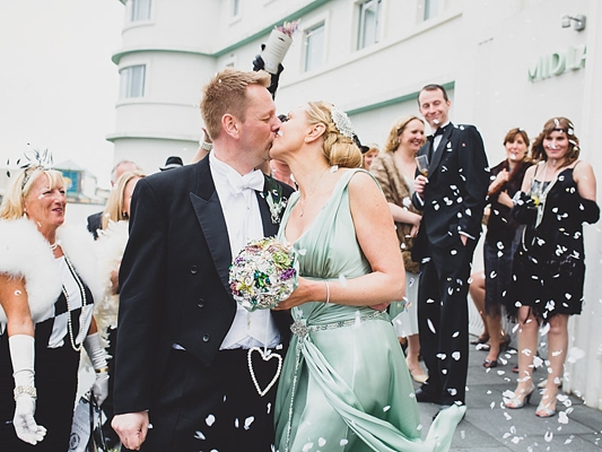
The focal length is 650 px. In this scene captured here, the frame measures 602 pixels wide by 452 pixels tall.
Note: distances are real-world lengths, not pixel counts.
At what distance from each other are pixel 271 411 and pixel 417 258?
2891mm

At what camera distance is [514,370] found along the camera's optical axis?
232 inches

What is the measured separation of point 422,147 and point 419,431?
3046mm

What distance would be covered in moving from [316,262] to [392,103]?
10.1m

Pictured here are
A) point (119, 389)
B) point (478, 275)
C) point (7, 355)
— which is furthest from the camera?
point (478, 275)

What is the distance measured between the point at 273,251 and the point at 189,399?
0.67 meters

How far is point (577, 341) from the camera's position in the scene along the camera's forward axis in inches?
205

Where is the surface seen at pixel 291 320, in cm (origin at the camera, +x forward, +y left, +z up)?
(267, 4, -39)

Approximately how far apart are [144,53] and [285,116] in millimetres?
23301

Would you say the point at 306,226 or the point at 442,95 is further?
the point at 442,95

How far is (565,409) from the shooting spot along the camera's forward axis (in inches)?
192

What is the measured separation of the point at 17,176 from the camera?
11.3ft

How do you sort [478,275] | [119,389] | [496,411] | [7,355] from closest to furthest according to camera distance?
1. [119,389]
2. [7,355]
3. [496,411]
4. [478,275]

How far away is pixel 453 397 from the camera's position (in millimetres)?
4642

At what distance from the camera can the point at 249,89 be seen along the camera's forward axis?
102 inches

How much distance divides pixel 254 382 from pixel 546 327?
3.16m

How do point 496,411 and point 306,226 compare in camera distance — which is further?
point 496,411

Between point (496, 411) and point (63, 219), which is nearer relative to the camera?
point (63, 219)

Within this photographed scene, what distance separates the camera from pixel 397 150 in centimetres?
601

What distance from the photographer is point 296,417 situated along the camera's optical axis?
2510 mm

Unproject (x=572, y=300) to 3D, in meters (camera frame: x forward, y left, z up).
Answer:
(4.76, -1.99, -0.54)

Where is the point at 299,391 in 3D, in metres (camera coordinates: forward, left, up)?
(2.54, 0.00, -0.65)

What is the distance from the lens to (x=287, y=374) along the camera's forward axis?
2551mm
